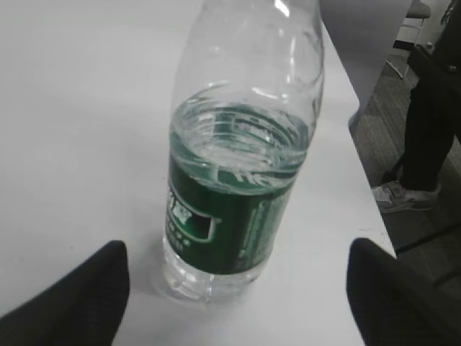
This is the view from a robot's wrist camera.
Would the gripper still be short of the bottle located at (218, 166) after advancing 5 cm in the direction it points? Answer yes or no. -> no
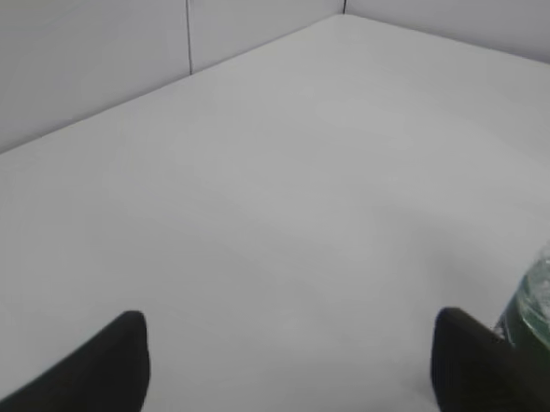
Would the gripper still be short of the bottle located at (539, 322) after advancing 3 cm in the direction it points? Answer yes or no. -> yes
